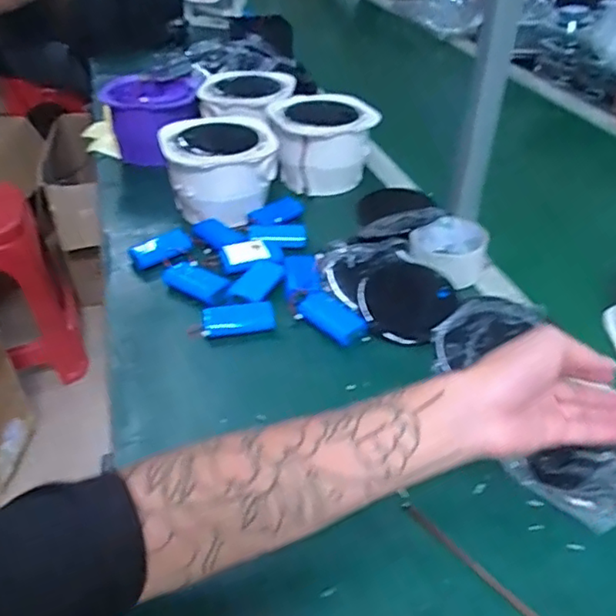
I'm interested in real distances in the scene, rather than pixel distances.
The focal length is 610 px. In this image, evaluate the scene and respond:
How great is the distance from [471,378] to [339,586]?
16.7 cm

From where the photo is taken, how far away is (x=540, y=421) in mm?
421

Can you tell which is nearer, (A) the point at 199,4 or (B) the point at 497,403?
(B) the point at 497,403

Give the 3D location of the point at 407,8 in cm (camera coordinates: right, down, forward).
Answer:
(30.6, -91.7, 187.8)

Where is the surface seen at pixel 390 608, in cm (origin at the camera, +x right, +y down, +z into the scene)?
(5.3, 19.5, 39.7)

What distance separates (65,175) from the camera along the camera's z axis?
199.4 cm

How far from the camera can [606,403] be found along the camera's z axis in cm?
45.6

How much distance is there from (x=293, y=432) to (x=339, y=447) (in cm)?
2.9

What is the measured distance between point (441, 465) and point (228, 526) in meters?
0.137

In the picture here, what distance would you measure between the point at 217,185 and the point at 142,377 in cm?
28.6

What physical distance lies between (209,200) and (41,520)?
518 mm

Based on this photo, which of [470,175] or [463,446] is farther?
[470,175]

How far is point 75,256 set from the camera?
1.701m

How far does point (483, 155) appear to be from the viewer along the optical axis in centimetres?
69.9

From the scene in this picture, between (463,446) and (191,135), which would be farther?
(191,135)

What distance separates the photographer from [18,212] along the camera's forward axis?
144.4cm

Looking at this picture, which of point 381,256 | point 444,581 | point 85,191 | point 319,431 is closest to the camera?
point 319,431

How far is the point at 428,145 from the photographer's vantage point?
162.4 centimetres

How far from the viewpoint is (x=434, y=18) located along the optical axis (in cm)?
181.7

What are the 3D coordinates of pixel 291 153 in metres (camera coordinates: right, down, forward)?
(-0.022, -0.209, 0.828)

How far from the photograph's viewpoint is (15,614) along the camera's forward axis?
0.940 feet

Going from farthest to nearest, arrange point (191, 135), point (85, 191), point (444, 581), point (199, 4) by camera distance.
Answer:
point (199, 4)
point (85, 191)
point (191, 135)
point (444, 581)
